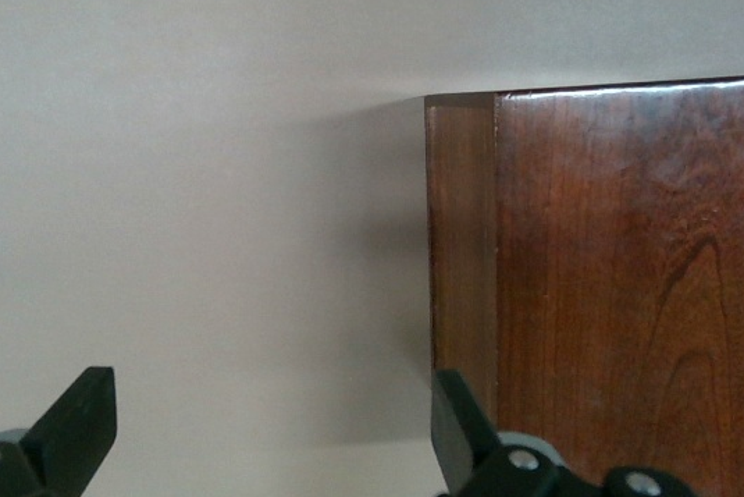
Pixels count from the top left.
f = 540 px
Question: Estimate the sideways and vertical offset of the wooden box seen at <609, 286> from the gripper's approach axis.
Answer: 23.5 centimetres to the right and 2.7 centimetres down

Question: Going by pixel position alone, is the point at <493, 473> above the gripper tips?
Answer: no

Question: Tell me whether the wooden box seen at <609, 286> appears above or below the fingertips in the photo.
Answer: above

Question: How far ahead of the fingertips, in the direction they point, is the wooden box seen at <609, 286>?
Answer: 23.3 centimetres

